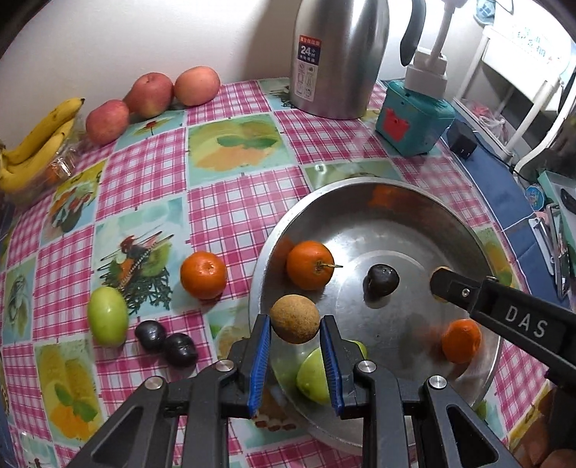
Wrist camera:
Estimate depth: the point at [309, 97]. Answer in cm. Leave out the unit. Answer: 29.1
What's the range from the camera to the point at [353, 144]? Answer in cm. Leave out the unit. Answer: 27.9
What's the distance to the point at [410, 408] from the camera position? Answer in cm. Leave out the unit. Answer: 5.7
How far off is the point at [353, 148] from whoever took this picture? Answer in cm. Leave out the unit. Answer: 27.6
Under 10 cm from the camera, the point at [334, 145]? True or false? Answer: False.
